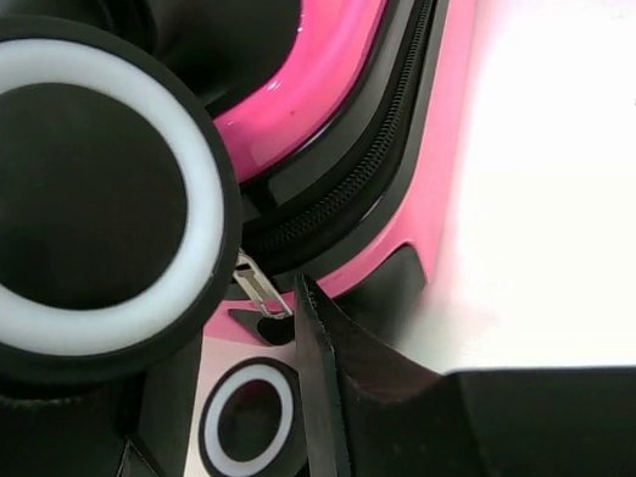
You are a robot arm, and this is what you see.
Nearer to the end effector: the wheel at (x=59, y=217) or the black zipper at (x=280, y=245)?
Answer: the black zipper
